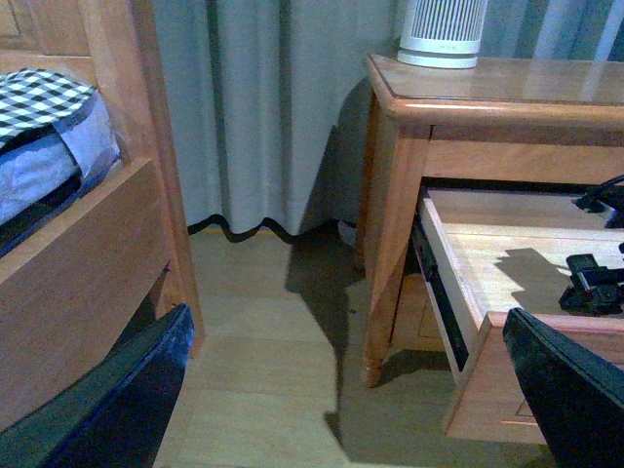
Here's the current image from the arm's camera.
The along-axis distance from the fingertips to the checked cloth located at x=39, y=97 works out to 29.7 centimeters.
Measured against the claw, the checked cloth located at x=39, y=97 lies left.
